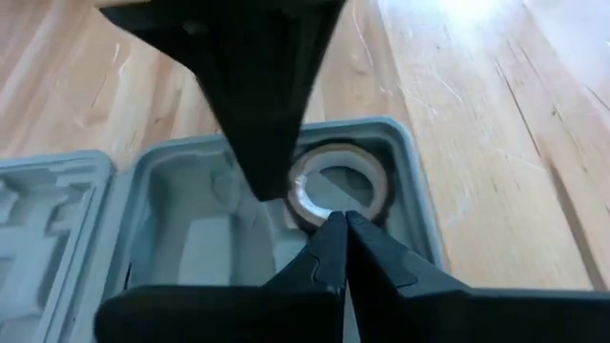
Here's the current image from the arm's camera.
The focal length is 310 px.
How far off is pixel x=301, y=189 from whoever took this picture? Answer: Around 5 in
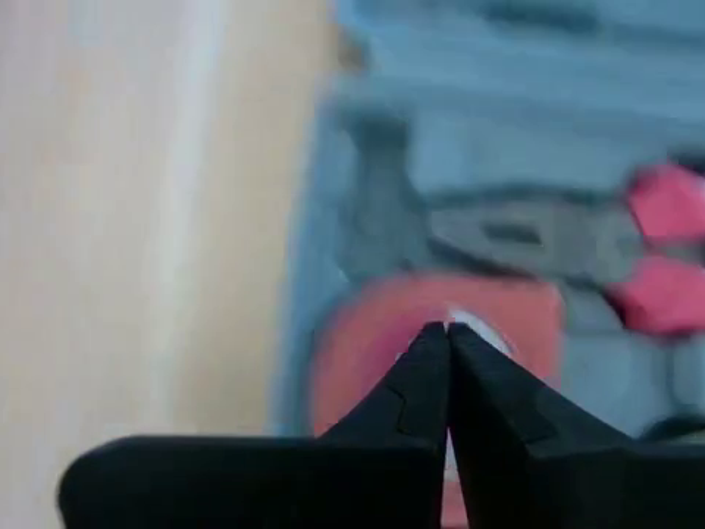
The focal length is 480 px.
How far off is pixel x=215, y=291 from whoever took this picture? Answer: Around 6 in
